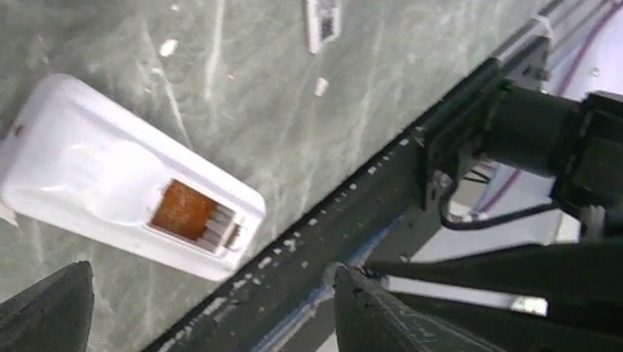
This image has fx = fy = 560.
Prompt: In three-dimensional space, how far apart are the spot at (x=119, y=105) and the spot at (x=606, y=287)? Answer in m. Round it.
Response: 0.17 m.

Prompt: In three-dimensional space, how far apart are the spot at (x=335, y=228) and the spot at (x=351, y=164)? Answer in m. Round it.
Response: 0.04 m.

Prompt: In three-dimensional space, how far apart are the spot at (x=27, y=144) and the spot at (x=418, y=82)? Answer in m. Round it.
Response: 0.28 m.

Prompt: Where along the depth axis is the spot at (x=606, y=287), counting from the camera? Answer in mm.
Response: 173 mm.

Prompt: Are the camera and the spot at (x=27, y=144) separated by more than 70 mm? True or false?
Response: True.

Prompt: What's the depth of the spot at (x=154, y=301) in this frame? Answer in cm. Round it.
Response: 26 cm.

